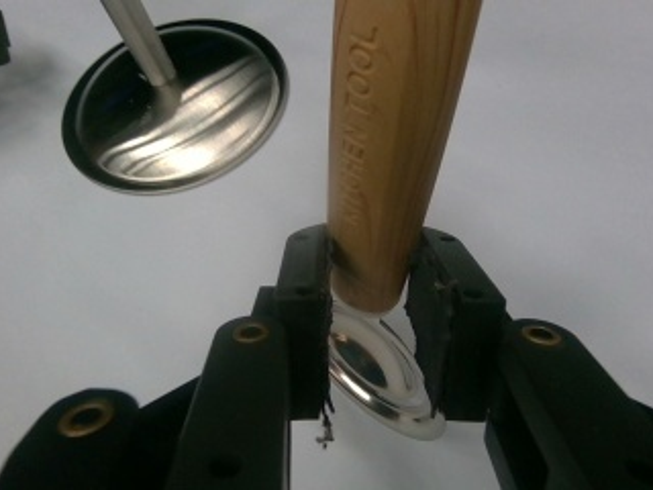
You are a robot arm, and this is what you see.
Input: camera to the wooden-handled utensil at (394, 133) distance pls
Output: 3.0 inches
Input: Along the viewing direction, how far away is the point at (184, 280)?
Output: 9.0 inches
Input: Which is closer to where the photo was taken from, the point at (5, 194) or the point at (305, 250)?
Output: The point at (305, 250)
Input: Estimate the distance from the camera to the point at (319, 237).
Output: 4.0 inches
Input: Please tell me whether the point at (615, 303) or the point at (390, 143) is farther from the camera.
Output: The point at (615, 303)
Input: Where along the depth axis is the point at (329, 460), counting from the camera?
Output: 7.3 inches
